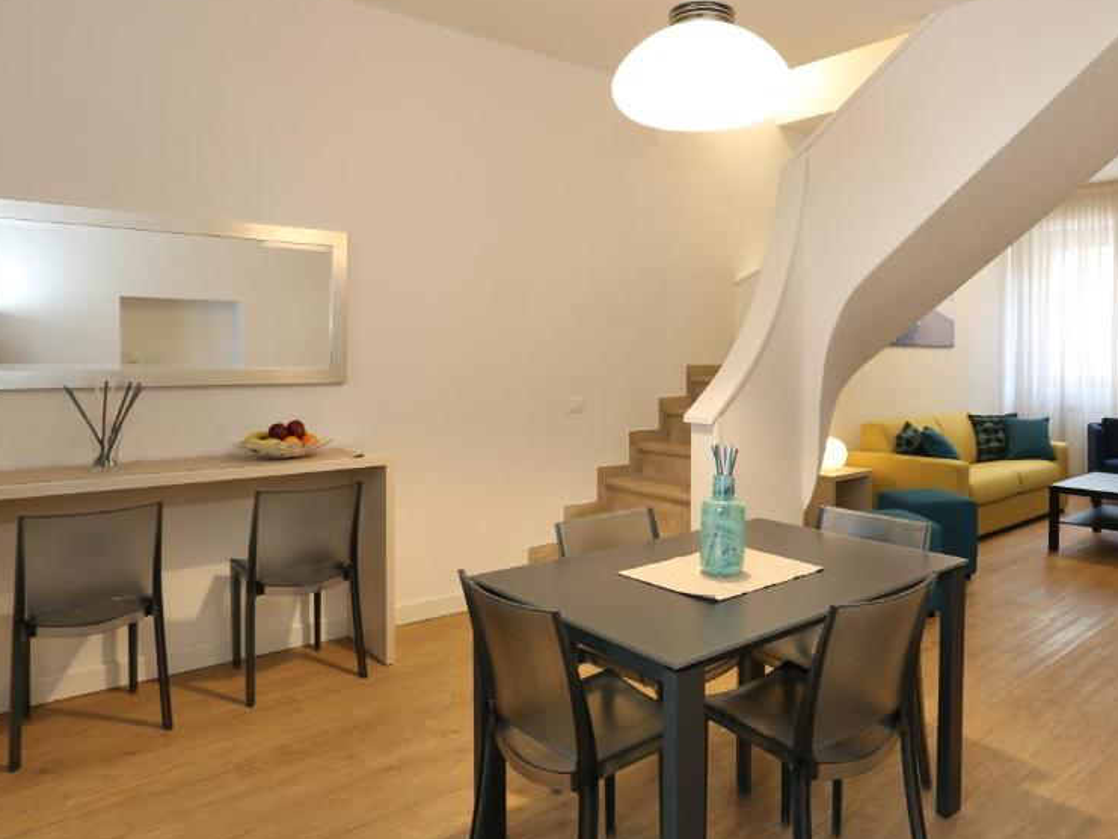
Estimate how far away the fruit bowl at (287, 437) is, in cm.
350.2
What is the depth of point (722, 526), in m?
2.207
